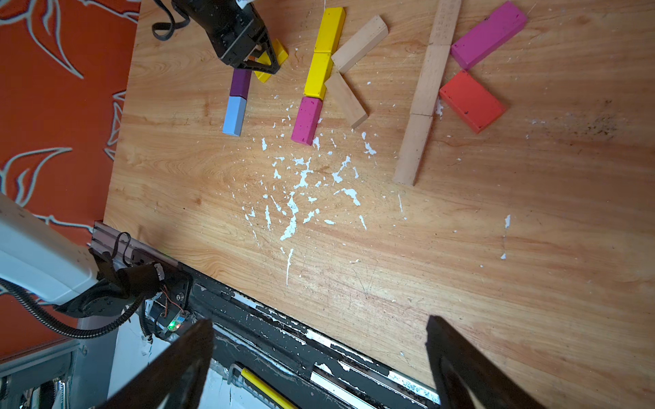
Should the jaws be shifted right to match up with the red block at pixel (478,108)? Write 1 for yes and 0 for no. 1
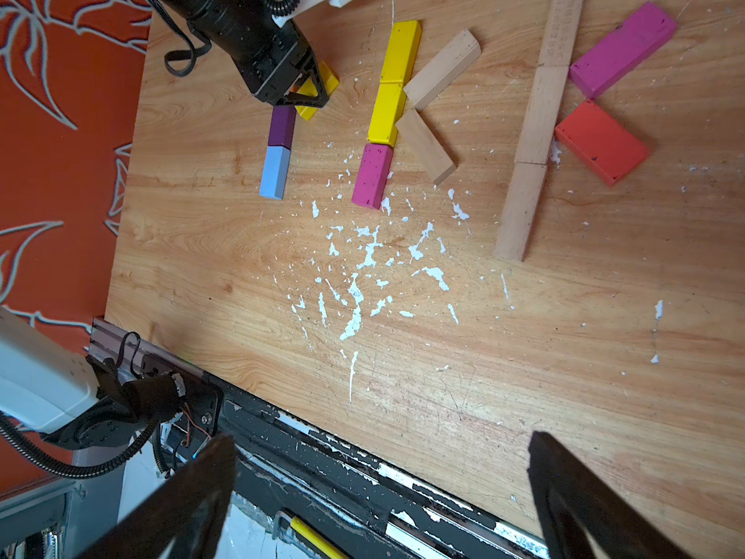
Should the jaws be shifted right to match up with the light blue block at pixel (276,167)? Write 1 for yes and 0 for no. 0
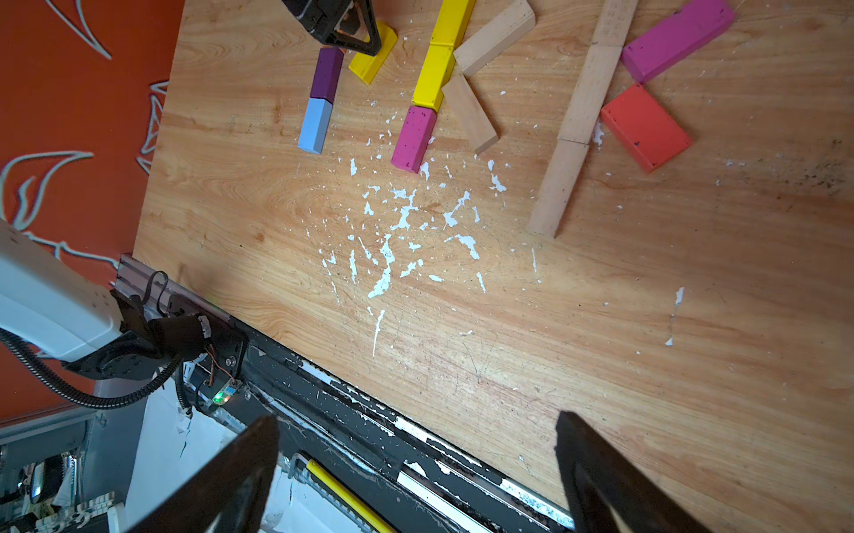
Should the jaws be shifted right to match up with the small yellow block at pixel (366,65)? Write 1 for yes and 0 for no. 0
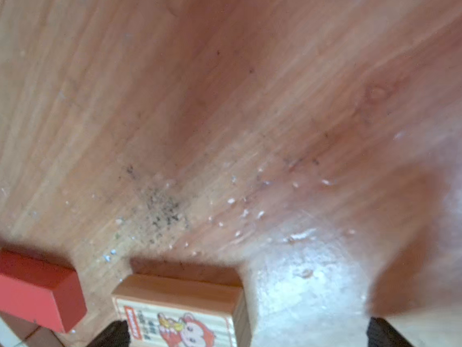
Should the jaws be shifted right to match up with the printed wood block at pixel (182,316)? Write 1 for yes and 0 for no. 0
